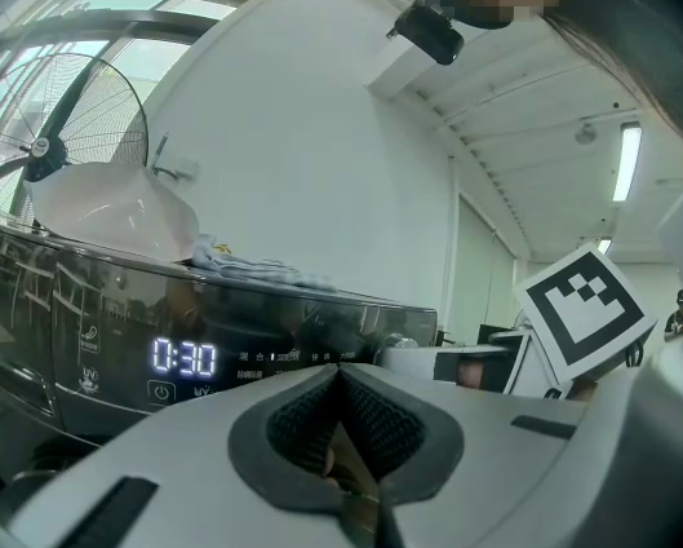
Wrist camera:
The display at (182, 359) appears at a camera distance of 9 cm.
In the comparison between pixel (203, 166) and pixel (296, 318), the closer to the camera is pixel (296, 318).
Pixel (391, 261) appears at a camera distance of 129 cm.
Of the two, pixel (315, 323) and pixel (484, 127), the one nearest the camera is pixel (315, 323).
